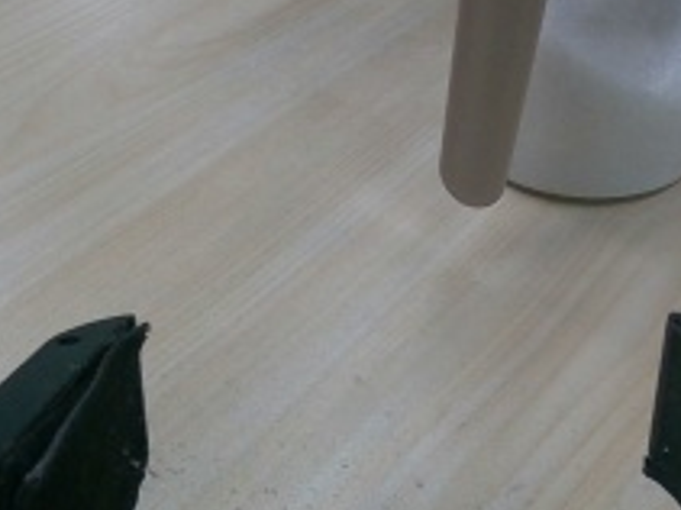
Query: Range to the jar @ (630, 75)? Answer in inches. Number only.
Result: 6.8
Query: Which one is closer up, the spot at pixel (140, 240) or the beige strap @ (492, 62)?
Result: beige strap @ (492, 62)
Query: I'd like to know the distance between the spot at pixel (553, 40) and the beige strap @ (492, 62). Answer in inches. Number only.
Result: 1.4
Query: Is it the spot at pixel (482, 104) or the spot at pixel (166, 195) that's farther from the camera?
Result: spot at pixel (166, 195)
